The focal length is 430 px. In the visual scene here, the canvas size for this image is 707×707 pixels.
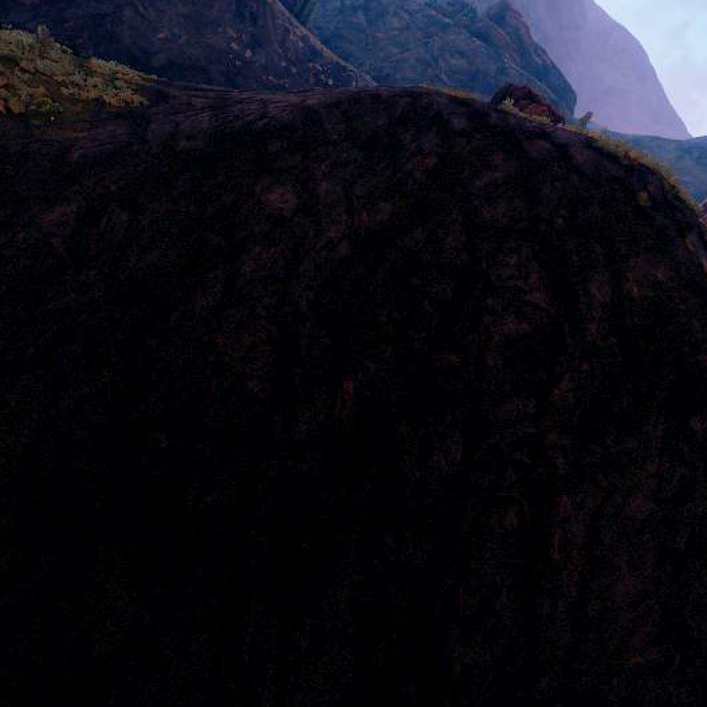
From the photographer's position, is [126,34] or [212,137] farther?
[126,34]

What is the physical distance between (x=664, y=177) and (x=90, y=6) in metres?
23.8

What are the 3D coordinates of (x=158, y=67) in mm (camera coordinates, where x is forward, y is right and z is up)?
(20267, -9211, 13669)

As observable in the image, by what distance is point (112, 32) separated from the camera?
1907 centimetres

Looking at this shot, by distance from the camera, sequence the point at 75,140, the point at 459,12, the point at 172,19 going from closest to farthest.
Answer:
1. the point at 75,140
2. the point at 172,19
3. the point at 459,12

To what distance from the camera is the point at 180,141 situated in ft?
29.1

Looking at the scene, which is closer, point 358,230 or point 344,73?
point 358,230

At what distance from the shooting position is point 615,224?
677cm

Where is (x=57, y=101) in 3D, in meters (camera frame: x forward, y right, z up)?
(9.46, -6.46, 5.55)

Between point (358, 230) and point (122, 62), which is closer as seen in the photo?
point (358, 230)

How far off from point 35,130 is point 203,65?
17.1 metres

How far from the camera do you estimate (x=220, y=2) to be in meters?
23.6

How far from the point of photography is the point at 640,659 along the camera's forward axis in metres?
5.33

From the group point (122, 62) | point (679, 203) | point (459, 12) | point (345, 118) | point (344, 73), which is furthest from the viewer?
point (459, 12)

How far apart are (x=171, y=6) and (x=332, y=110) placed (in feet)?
59.2

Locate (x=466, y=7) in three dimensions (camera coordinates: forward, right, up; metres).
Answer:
(53.13, 14.75, 45.27)

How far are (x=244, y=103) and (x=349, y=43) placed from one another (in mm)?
43645

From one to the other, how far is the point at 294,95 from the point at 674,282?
10.7 m

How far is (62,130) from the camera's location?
28.7ft

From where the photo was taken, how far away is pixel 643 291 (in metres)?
6.23

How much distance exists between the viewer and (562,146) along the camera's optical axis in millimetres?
8182

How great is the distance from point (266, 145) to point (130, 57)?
16.1m

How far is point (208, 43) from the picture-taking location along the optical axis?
22.2m
